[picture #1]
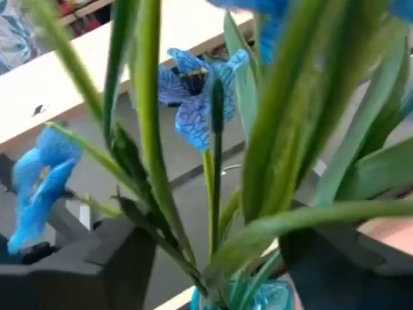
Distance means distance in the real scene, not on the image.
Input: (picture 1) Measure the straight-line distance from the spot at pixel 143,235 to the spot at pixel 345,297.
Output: My estimate is 2.1 inches.
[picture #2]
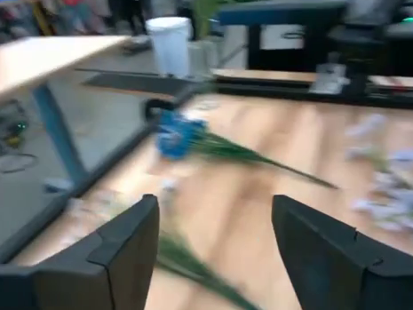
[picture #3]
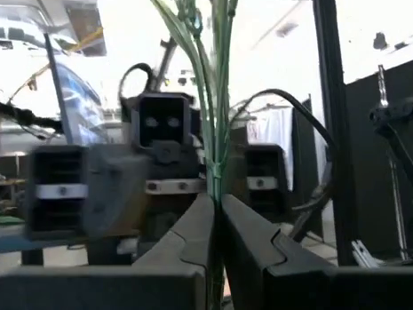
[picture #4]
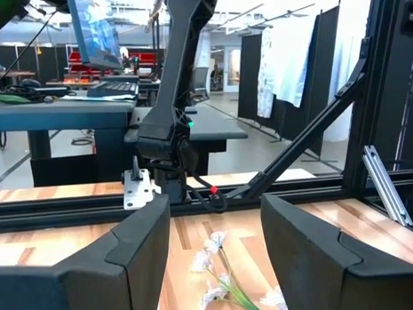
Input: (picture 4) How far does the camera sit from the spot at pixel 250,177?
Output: That's 25.1 inches.
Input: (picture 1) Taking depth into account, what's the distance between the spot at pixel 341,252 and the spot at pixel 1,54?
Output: Around 199.7 inches, point to point.
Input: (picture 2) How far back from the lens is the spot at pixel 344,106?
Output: Looks like 24.2 inches.
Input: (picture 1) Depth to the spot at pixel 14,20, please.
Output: 148.7 inches or so.
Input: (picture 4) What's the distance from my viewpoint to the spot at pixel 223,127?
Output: Around 35.4 inches.
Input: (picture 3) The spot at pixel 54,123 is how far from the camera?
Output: Somewhere near 40.0 inches.
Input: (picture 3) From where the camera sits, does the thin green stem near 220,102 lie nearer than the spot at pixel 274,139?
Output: yes
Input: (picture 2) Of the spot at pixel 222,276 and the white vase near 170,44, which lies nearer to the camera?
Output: The spot at pixel 222,276, it seems.
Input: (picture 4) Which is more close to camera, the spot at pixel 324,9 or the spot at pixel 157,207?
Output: Should be the spot at pixel 157,207.
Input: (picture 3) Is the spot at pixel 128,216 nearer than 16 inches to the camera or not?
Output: yes
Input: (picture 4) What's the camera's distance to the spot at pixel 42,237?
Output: Roughly 16.1 inches.
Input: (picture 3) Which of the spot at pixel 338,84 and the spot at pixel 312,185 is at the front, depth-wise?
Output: The spot at pixel 338,84, by the look of it.
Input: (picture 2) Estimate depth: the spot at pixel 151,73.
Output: The spot at pixel 151,73 sits about 135.3 inches away.
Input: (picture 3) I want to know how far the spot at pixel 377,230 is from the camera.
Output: It's 100.5 inches away.
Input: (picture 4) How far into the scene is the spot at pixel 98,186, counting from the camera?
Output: Looks like 23.0 inches.
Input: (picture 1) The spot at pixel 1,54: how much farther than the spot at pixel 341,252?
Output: 151.6 inches, approximately.
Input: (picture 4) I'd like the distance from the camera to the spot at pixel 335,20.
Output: Looks like 121.7 inches.
